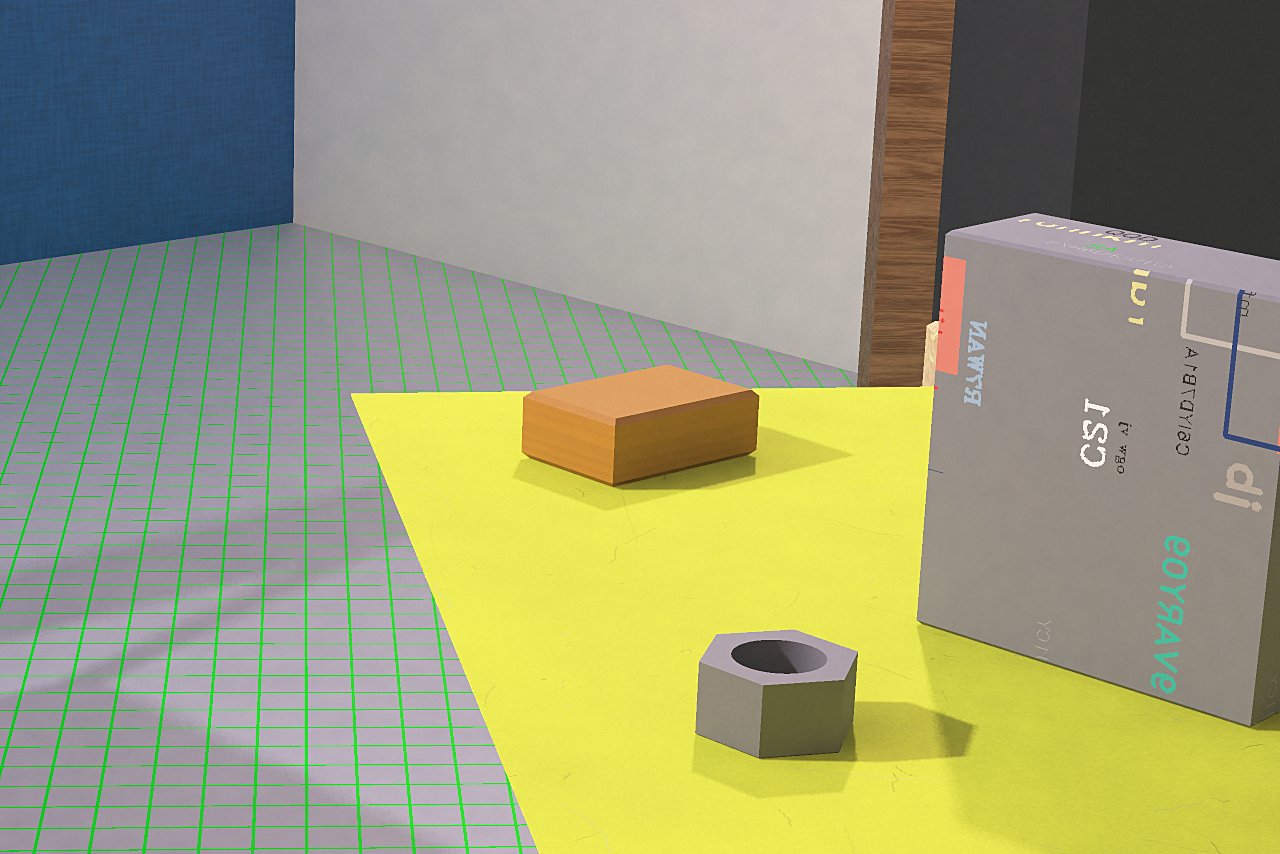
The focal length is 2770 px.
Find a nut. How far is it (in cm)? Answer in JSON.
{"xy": [776, 693], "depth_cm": 47.3}
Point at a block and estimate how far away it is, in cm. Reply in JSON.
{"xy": [639, 424], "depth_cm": 62.5}
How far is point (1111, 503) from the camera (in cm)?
51.0
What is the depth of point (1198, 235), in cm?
180.2
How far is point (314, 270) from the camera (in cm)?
440.9
